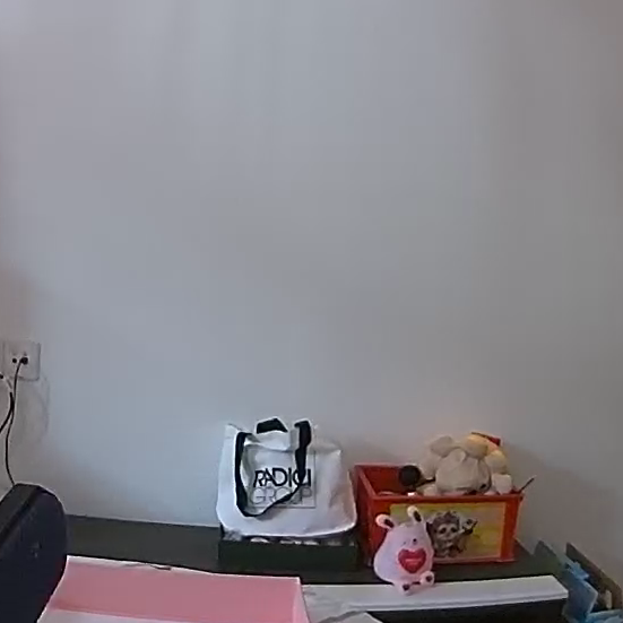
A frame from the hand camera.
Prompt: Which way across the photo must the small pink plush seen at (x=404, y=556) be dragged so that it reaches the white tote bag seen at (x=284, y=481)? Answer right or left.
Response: Left

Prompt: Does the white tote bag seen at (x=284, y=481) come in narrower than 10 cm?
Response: No

